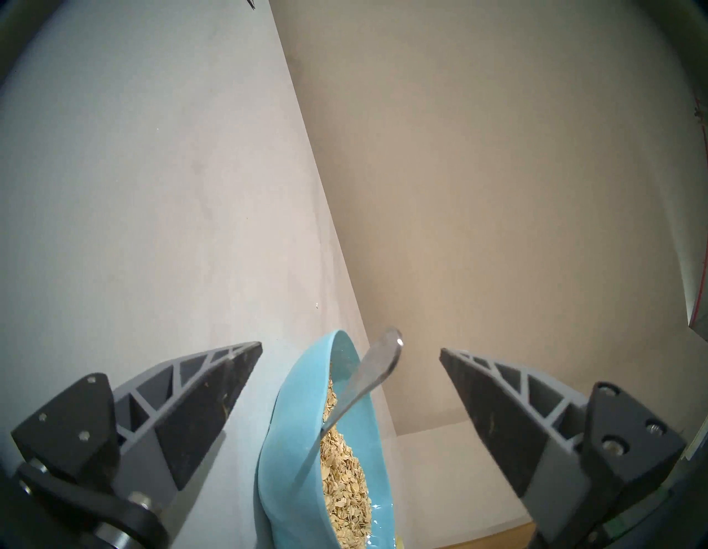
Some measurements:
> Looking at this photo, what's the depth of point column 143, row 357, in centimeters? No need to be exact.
I'd say 9 centimeters.
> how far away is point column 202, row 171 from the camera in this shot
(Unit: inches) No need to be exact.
7 inches.
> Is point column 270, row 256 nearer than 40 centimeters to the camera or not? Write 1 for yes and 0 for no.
1
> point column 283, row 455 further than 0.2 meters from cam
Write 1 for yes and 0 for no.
0
